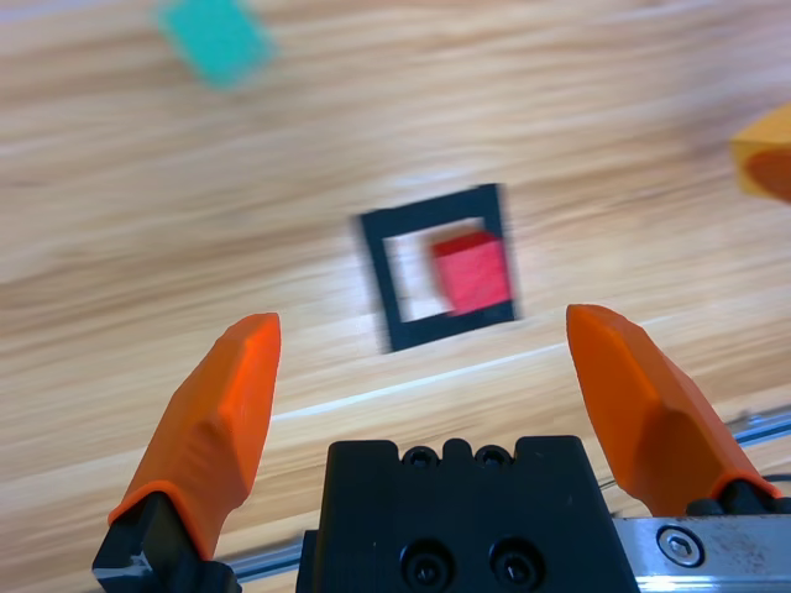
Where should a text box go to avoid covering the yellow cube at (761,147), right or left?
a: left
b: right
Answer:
a: left
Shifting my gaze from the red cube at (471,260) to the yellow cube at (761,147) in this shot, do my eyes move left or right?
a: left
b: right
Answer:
b: right
